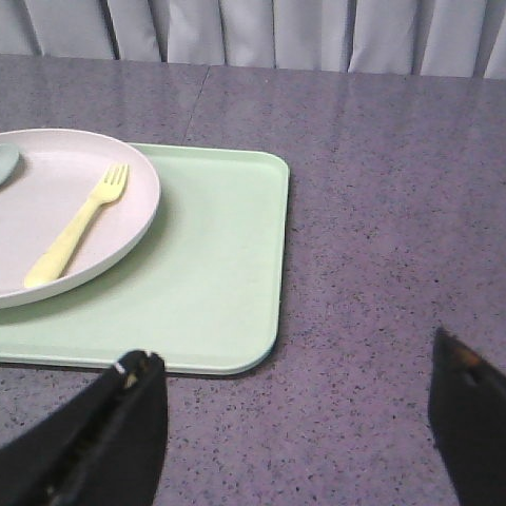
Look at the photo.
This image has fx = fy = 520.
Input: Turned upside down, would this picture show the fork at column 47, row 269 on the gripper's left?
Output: no
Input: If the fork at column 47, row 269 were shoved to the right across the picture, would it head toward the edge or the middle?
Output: the middle
